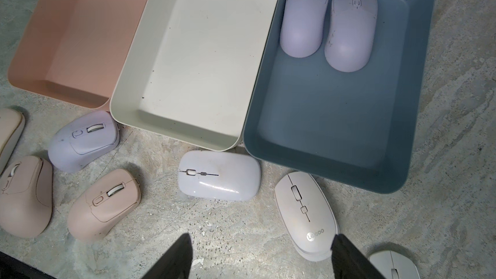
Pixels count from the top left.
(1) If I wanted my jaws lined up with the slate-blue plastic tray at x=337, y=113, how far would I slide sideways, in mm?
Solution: Right by 108 millimetres
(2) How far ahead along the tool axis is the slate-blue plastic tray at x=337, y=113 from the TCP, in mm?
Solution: 191 millimetres
